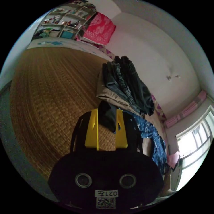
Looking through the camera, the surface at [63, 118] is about 0.209 meters away.
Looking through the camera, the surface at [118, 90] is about 0.418 meters away.
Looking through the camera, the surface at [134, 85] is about 0.380 meters away.
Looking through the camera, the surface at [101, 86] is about 0.388 meters away.
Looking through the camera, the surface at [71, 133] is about 0.204 meters away.
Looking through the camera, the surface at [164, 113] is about 2.096 meters away.
